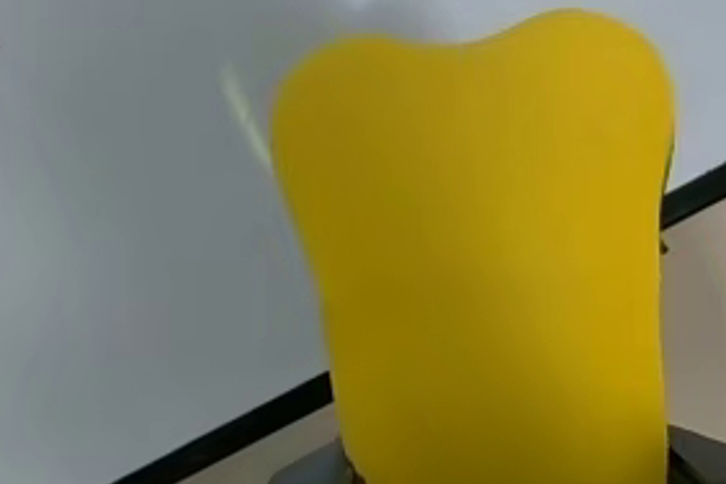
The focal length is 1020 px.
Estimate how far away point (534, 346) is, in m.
0.081
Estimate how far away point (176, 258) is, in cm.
17.0
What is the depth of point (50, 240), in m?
0.169
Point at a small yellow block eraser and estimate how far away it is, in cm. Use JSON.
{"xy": [472, 186], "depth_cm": 8.3}
